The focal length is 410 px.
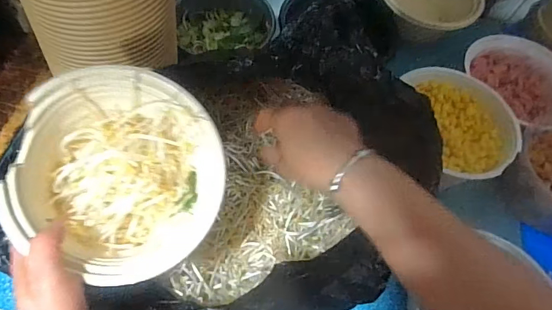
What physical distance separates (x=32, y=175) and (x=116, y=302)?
5.83 inches

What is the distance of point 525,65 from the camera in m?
0.703

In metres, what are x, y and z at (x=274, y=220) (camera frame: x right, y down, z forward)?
(-0.006, 0.077, 0.493)

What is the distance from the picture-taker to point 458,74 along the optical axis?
62.7 cm

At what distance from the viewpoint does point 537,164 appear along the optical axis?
59.4 cm

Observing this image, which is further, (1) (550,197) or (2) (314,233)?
(1) (550,197)

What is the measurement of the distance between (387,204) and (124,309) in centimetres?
25.5

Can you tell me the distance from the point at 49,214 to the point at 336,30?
0.477 meters

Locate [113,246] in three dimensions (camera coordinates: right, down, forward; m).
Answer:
(-0.133, 0.074, 0.323)

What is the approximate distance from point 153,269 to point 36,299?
0.079 m

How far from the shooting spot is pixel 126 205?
0.323 metres

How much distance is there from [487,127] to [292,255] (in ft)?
1.069

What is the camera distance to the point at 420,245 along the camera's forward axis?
291 mm

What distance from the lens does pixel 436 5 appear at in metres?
0.813

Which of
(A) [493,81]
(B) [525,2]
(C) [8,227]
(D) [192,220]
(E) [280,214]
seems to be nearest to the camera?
(C) [8,227]

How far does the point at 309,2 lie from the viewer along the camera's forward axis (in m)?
0.641

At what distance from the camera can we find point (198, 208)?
0.332m

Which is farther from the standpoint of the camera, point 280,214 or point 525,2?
point 525,2

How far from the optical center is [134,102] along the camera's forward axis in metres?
0.347

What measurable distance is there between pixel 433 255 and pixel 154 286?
25.8 centimetres

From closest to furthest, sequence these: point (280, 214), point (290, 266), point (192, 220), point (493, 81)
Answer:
point (192, 220), point (290, 266), point (280, 214), point (493, 81)

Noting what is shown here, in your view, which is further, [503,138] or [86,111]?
[503,138]

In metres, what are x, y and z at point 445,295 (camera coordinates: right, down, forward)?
(0.106, 0.090, 0.288)
